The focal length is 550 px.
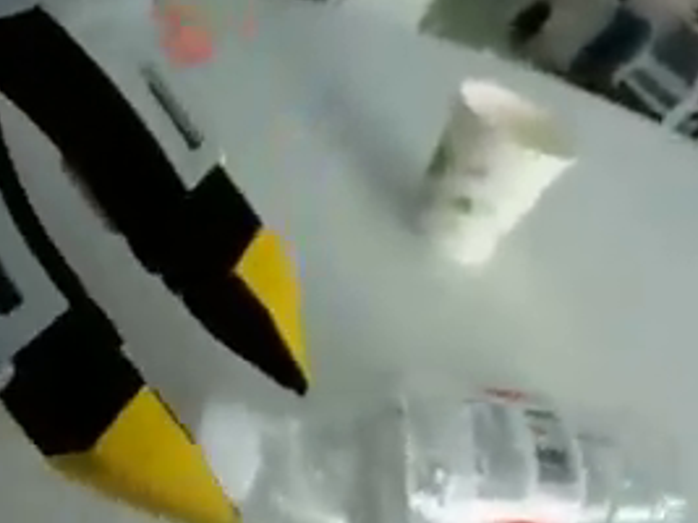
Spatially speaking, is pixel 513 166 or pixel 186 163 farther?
pixel 513 166

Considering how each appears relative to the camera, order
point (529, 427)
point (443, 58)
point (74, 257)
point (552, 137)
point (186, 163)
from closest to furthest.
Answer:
point (186, 163) < point (529, 427) < point (74, 257) < point (552, 137) < point (443, 58)

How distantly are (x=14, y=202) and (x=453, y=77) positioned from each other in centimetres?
50.8

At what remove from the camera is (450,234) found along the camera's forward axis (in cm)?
29.3

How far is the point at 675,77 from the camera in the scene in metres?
2.25

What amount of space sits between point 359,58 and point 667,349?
35.2 cm

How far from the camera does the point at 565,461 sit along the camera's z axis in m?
0.15

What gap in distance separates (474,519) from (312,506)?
5.9 cm

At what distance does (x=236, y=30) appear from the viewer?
433mm

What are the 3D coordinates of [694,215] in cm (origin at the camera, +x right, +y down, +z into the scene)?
(39.0, -6.0, 54.8)

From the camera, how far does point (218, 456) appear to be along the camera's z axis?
0.17m

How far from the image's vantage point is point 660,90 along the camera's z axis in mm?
2337

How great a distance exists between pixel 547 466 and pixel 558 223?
270 mm

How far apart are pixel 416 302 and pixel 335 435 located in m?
0.09

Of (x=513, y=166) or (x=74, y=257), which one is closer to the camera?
(x=74, y=257)

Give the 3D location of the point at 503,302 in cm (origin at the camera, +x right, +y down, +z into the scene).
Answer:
(8.3, 2.2, 29.1)

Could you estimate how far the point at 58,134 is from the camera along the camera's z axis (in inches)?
4.96

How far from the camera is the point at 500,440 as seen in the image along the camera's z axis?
0.15 m

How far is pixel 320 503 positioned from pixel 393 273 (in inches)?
5.18

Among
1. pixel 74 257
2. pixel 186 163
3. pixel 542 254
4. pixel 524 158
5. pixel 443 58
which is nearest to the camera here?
pixel 186 163

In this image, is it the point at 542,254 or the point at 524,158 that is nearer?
the point at 524,158

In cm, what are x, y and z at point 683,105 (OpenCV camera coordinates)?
(154.9, -78.7, 223.1)

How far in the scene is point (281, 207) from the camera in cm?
28.2
